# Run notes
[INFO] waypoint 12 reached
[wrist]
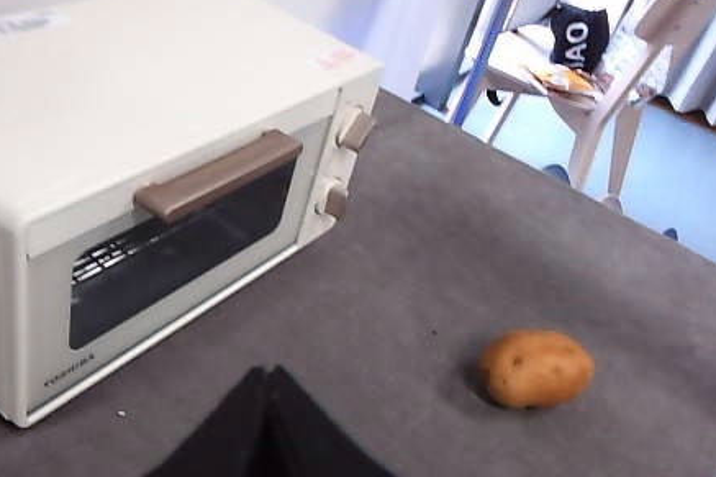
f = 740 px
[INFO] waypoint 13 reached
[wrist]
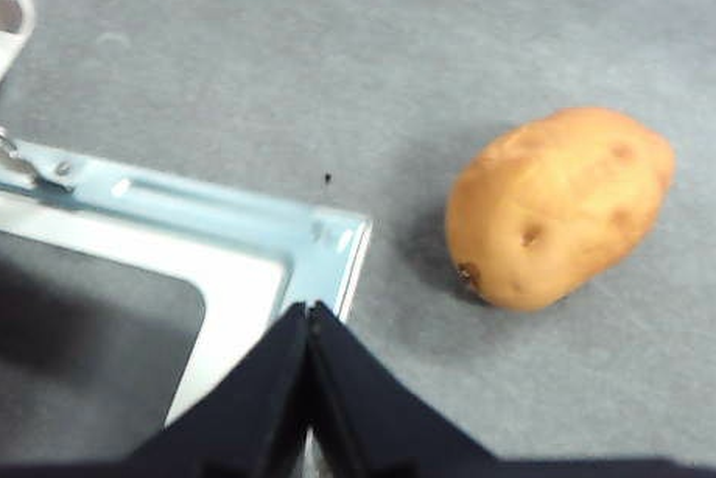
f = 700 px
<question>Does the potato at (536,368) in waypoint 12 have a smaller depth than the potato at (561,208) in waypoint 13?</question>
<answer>No</answer>
